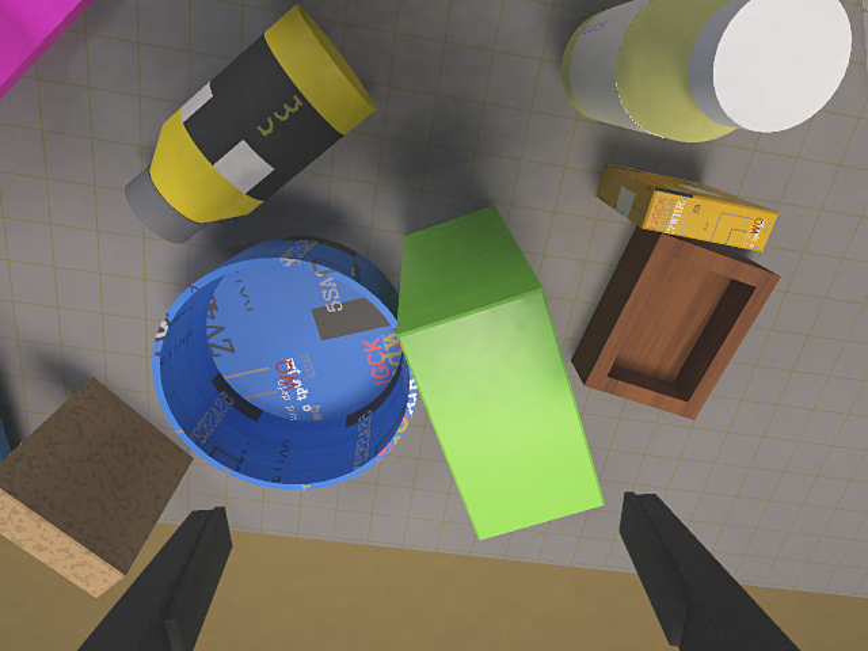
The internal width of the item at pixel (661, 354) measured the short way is 4 cm.
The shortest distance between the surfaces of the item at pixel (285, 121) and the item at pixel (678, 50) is 8 cm.
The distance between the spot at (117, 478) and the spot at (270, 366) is 8 cm.
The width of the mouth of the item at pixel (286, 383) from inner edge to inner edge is 10 cm.
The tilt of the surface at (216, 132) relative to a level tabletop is 15°.
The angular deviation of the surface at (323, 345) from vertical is 90°.
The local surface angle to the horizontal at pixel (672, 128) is 72°.
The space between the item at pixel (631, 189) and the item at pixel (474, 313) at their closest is 4 cm.
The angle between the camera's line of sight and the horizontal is 67°.
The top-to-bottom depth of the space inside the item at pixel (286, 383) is 5 cm.
